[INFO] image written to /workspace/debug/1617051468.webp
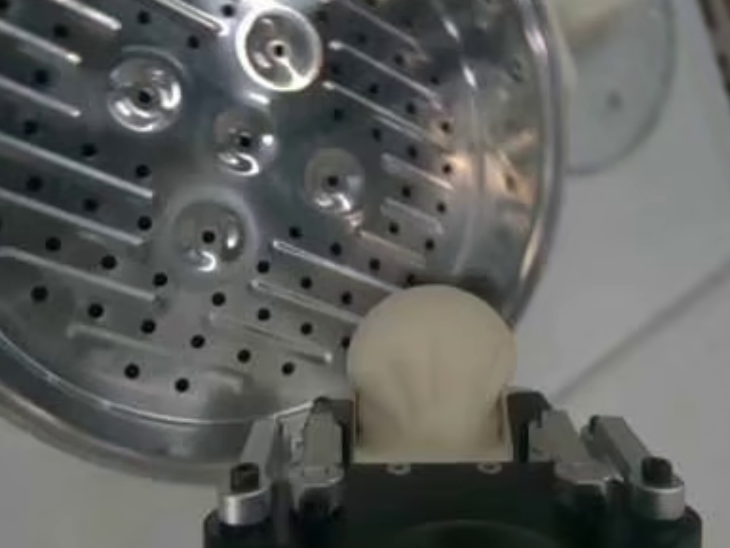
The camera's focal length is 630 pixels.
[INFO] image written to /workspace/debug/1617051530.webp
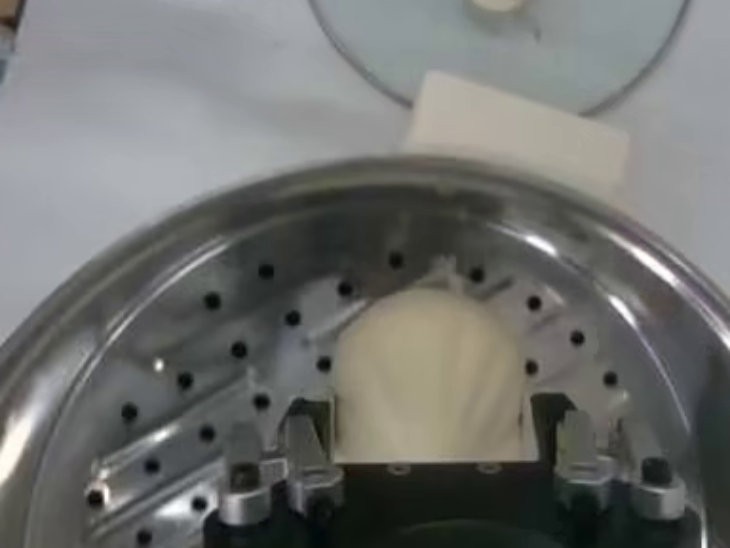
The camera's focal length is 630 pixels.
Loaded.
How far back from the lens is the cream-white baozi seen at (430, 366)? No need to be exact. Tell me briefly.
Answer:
Somewhere near 219mm.
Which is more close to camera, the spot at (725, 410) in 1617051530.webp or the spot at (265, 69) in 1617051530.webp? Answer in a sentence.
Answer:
The nearer one is the spot at (725, 410) in 1617051530.webp.
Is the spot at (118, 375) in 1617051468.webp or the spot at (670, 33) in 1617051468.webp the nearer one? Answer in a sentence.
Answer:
It looks like the spot at (118, 375) in 1617051468.webp is nearer.
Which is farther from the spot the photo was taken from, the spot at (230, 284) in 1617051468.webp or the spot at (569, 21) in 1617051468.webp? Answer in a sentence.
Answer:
The spot at (569, 21) in 1617051468.webp is farther.
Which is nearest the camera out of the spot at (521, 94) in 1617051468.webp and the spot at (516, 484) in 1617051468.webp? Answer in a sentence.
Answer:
The spot at (516, 484) in 1617051468.webp is the nearer one.
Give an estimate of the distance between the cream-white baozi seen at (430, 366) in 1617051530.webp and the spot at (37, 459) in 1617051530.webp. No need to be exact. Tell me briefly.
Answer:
Approximately 149mm.
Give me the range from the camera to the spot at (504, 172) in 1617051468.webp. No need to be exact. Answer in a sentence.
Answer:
I'd say 343mm.
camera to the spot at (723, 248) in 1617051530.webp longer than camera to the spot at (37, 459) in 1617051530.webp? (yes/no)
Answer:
yes
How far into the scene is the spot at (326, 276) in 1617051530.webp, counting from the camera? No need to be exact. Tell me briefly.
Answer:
Somewhere near 261mm.
